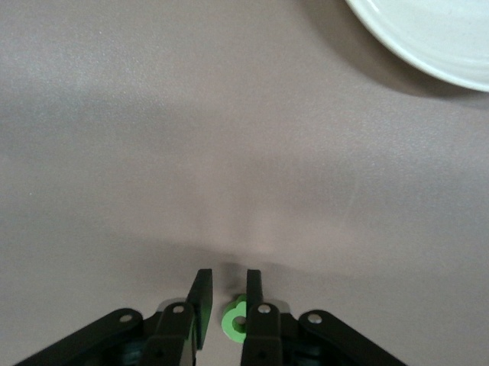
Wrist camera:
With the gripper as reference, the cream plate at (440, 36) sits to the right.
